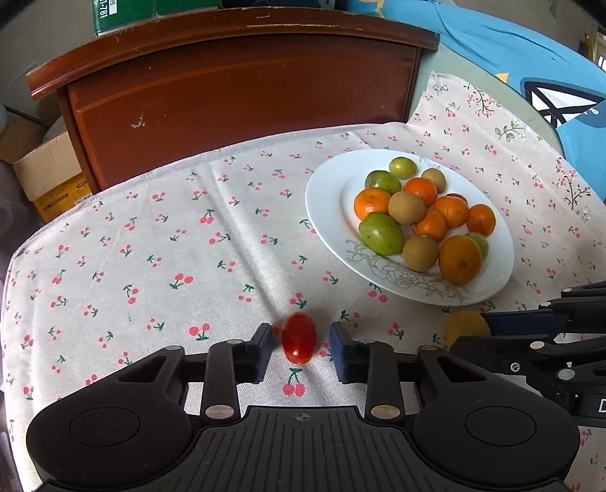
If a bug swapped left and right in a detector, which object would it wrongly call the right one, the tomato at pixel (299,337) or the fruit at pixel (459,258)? the tomato
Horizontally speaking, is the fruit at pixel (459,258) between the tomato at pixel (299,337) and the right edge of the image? yes
